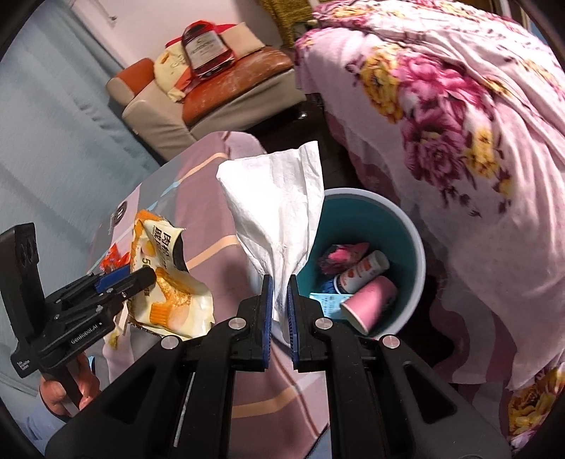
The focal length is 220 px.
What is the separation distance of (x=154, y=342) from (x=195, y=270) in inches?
5.35

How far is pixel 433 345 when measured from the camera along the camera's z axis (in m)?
0.379

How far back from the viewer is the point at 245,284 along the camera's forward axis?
0.249m

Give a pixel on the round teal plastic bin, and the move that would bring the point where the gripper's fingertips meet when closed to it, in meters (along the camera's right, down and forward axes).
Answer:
(406,226), offset (0.161, -0.038, 0.114)

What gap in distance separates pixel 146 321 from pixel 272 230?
0.158 meters

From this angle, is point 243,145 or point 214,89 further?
point 214,89

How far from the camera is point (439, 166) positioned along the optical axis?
0.693ft

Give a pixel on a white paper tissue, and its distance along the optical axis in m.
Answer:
(279,208), 0.135 m

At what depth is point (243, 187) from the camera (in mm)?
151

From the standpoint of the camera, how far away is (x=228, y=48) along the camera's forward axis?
94.2cm

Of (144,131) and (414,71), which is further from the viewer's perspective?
(144,131)

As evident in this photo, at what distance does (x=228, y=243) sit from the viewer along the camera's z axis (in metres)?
0.282

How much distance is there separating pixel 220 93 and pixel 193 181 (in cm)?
79.8

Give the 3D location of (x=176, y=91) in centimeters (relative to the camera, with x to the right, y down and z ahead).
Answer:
(-65.0, -86.5, 106.1)

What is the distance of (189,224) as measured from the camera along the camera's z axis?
334 mm

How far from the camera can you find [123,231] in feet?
1.484

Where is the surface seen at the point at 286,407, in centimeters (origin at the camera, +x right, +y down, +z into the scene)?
(0.7, 19.2, 17.4)

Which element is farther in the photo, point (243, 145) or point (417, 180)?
point (243, 145)

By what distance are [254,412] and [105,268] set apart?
0.392m
